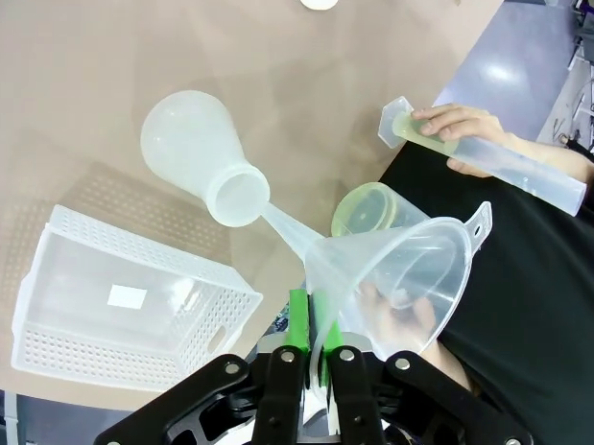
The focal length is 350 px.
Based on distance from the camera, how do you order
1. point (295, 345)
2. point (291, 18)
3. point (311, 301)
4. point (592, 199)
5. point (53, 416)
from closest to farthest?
point (295, 345) → point (311, 301) → point (291, 18) → point (592, 199) → point (53, 416)

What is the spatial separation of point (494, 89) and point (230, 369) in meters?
2.487

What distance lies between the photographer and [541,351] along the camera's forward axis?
35.6 cm

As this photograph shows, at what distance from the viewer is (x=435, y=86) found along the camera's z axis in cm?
52.2

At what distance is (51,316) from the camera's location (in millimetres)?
371

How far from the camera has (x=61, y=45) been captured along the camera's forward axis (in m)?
0.248

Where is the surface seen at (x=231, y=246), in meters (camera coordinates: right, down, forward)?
(-0.091, 0.034, 0.477)

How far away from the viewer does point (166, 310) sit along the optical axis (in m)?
0.470

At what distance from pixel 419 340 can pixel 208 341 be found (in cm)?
39.6

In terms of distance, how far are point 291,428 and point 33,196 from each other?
373 millimetres

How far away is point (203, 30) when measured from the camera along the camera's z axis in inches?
12.46

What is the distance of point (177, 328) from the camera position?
496mm

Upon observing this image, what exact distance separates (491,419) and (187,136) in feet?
0.940

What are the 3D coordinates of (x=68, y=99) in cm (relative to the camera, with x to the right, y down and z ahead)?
(-22.8, -12.4, 27.9)

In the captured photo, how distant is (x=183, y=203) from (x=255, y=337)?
312mm

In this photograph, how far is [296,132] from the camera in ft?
1.439

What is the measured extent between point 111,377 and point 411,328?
41.9 centimetres

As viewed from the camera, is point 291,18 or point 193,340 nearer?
point 291,18

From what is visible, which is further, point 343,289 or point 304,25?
point 304,25

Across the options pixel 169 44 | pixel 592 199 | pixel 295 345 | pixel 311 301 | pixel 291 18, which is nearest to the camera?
pixel 295 345

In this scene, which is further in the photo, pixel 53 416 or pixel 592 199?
pixel 53 416

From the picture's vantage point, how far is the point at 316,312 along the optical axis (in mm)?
131

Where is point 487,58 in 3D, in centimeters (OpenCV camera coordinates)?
(119.2, -102.8, 177.5)
